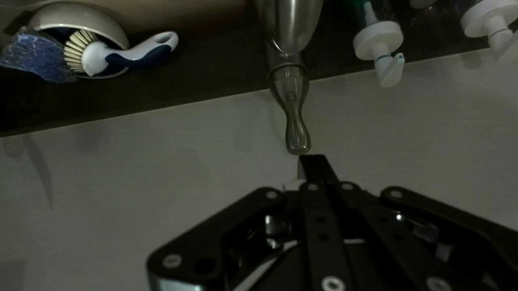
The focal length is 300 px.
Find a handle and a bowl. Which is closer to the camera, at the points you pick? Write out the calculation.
Handle: at (151, 51), depth ≈ 42.7 cm
Bowl: at (60, 18), depth ≈ 37.9 cm
Compare the depths: 37.9 < 42.7
Closer to the camera: bowl
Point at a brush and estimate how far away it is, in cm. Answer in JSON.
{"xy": [89, 53], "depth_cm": 41.2}
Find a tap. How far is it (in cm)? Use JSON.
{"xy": [288, 16], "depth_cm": 20.7}
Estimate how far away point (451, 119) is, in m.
0.44
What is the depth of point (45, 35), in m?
0.38
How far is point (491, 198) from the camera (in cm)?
41.4
